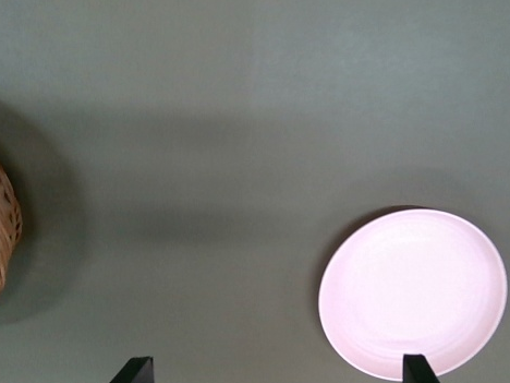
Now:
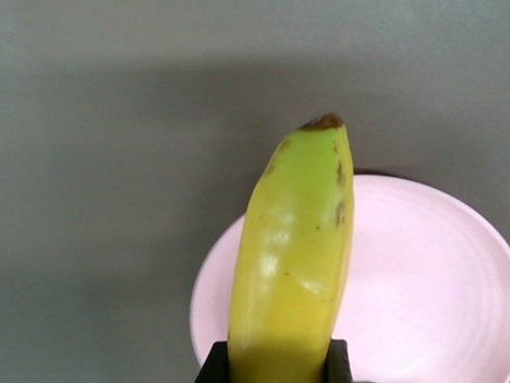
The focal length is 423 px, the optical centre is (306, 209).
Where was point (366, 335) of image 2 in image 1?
[412, 305]
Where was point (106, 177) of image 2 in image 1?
[276, 201]
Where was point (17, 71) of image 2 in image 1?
[240, 139]
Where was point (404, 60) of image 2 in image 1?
[448, 153]
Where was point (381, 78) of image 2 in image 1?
[436, 161]
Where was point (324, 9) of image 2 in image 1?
[411, 125]
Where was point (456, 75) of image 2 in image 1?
[472, 163]
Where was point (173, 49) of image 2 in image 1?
[331, 136]
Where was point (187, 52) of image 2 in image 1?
[338, 139]
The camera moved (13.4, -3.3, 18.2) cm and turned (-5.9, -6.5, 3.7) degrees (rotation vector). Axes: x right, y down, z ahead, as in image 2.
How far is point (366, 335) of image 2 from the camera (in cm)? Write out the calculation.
Match in image 1: (412, 305)
Lens distortion: small
Without the rotation = (412, 305) rotated by (5.9, 6.5, -3.7) degrees = (467, 254)
Disparity in x = 467 - 366 = 101 px
Pixels from centre = 467 - 306 = 161 px
Depth = (focal length * move right - pixels from centre * move ahead) / disparity = (423 * 13.4 - 161 * 18.2) / 101 = (5668.2 - 2930.2) / 101 = 2738 / 101 = 27.1 cm
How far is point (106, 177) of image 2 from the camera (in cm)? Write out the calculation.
Match in image 1: (276, 201)
Lens distortion: small
Without the rotation = (276, 201) rotated by (5.9, 6.5, -3.7) degrees = (322, 158)
Disparity in x = 322 - 106 = 216 px
Pixels from centre = 322 - 306 = 16 px
Depth = (focal length * move right - pixels from centre * move ahead) / disparity = (423 * 13.4 - 16 * 18.2) / 216 = (5668.2 - 291.2) / 216 = 5377 / 216 = 24.9 cm
